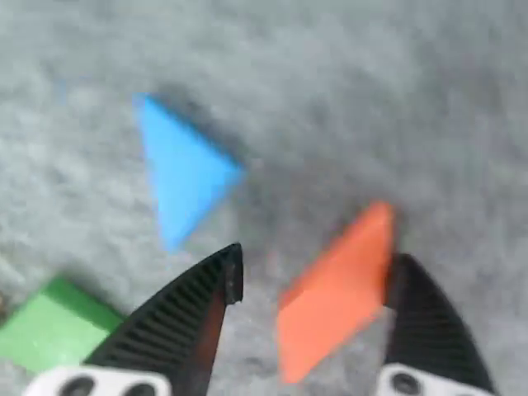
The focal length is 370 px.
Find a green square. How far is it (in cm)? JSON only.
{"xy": [54, 326], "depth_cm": 12.4}
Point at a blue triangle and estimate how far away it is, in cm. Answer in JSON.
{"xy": [186, 173], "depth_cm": 10.6}
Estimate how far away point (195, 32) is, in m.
0.100
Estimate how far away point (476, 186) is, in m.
0.114
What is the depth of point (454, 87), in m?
0.104
